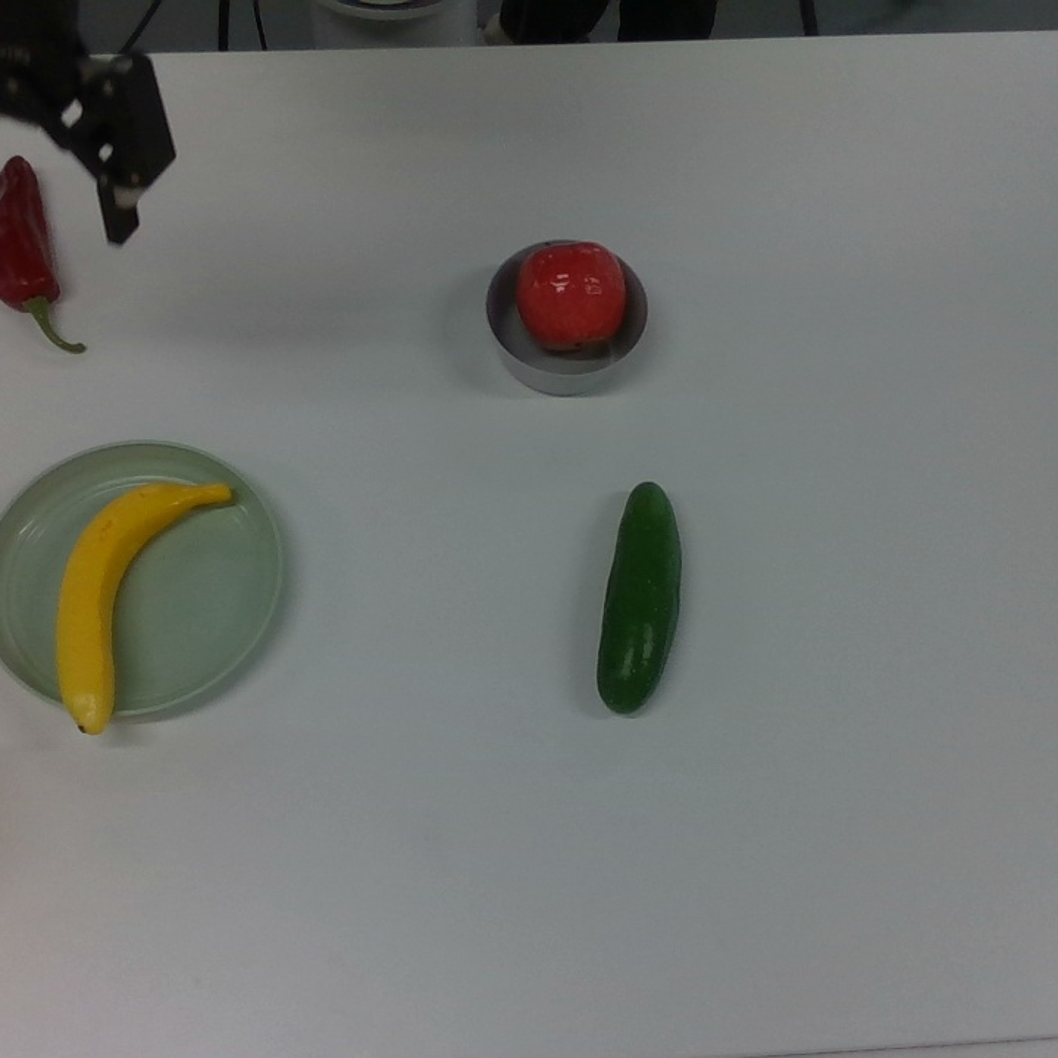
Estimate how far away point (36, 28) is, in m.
0.574
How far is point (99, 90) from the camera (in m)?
0.605
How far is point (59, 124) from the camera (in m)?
0.613
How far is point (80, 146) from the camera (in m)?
0.620
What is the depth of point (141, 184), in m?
0.629
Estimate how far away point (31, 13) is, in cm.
56.8
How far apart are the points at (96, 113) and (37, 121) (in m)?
0.029
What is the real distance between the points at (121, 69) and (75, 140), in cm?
4.6
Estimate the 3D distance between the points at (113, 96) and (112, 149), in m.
0.055
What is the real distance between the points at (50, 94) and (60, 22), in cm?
3.7
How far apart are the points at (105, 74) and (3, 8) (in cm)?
4.9
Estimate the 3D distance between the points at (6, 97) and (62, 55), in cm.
4.5
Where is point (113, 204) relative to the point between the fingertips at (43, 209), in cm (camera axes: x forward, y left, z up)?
-3.0, -4.6, -0.5
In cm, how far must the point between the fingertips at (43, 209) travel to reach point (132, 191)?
6.2
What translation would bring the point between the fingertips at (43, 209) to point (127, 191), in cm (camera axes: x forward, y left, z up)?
-3.5, -5.4, 0.0
